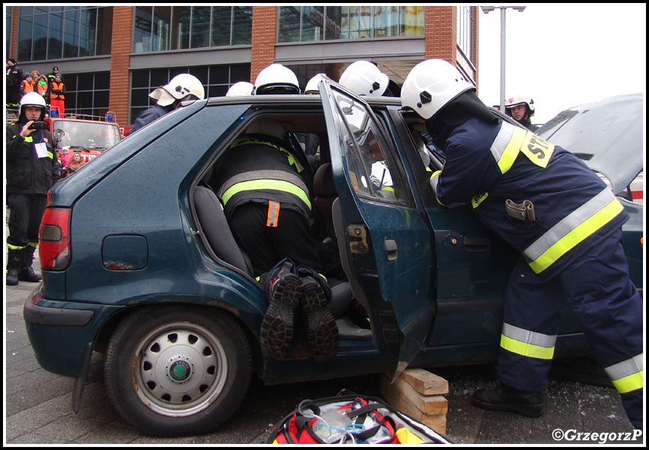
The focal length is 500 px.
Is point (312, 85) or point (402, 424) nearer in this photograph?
point (402, 424)

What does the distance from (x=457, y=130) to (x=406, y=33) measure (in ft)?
42.2

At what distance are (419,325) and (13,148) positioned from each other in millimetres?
5451

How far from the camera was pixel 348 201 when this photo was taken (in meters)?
2.04

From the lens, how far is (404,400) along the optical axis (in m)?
2.50

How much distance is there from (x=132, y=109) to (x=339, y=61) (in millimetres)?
8291

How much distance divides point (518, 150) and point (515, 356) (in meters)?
1.06

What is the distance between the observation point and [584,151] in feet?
10.6

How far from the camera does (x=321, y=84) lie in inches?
86.8

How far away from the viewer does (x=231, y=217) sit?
8.89 feet

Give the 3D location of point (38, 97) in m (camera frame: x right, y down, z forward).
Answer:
(-3.44, -1.54, 6.02)

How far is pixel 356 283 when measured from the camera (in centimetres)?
219

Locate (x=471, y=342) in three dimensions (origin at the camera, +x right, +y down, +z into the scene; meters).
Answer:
(0.78, 0.62, 2.64)

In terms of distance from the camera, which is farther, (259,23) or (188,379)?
(259,23)

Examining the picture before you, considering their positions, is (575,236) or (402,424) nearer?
(402,424)

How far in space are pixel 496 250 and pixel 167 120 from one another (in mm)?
1837

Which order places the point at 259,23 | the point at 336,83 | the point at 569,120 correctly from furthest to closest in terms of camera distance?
the point at 259,23 > the point at 569,120 > the point at 336,83

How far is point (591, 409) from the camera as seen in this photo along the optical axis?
2.73 metres

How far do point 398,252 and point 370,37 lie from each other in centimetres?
1348

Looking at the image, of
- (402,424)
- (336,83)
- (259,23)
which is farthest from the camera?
(259,23)

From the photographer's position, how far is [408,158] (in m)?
2.68

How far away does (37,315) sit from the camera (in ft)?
7.47

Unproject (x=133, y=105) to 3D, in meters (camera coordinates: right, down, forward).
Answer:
(-6.96, -4.34, 18.19)
